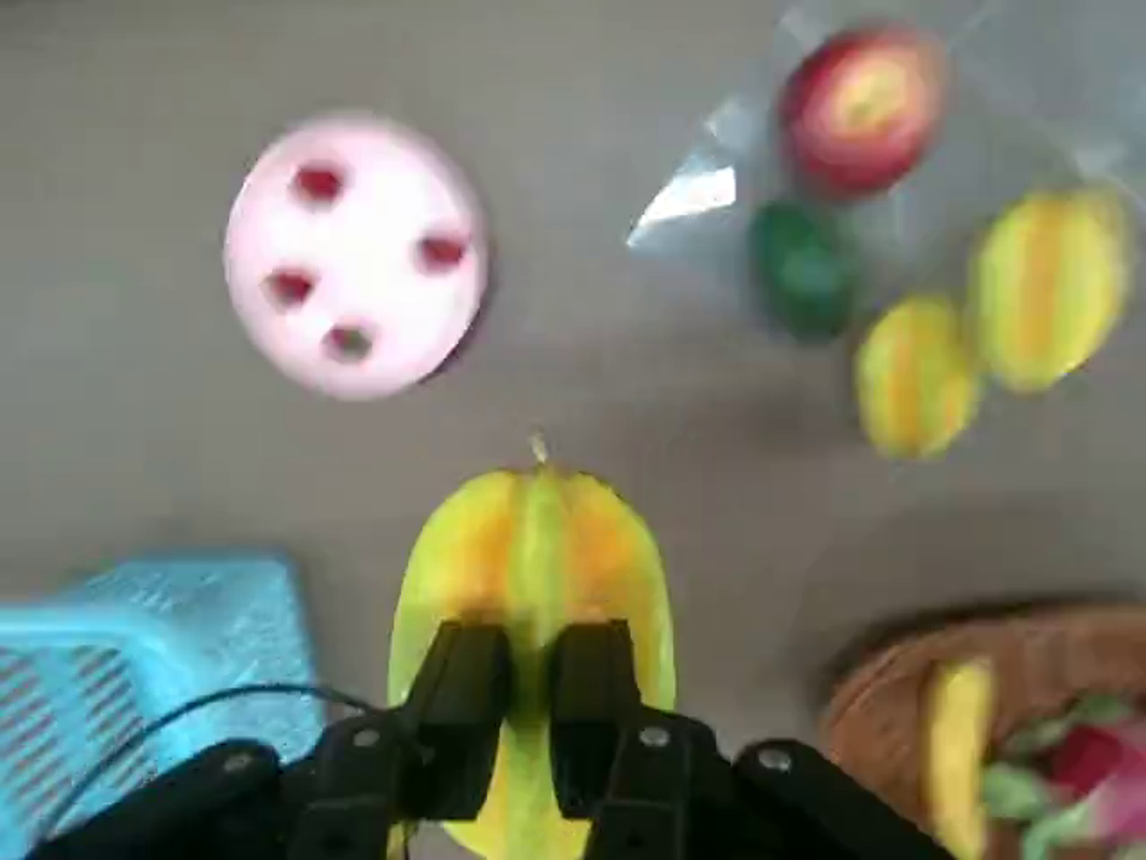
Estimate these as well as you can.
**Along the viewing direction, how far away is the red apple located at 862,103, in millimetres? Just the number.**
340

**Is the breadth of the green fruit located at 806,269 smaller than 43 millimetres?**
no

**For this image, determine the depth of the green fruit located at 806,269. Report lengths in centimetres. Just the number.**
43.5

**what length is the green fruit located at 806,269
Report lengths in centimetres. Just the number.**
9.3

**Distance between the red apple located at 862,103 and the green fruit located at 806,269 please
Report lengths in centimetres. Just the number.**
11.3

